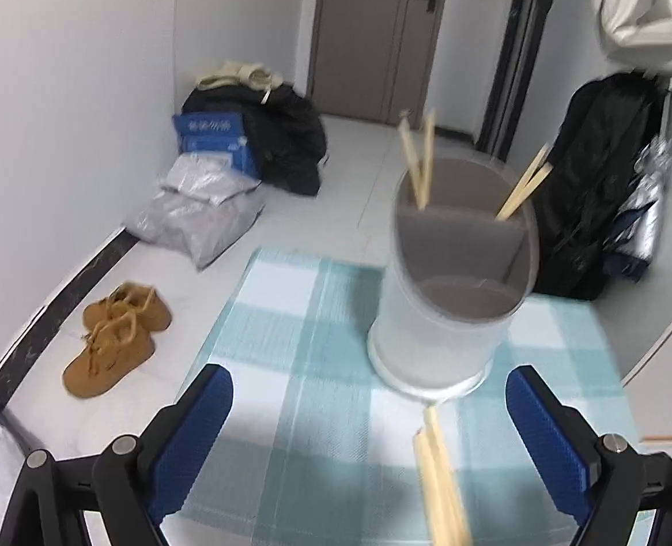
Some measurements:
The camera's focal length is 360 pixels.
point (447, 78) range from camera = 2.09 m
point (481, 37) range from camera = 1.83 m
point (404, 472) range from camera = 0.23 m
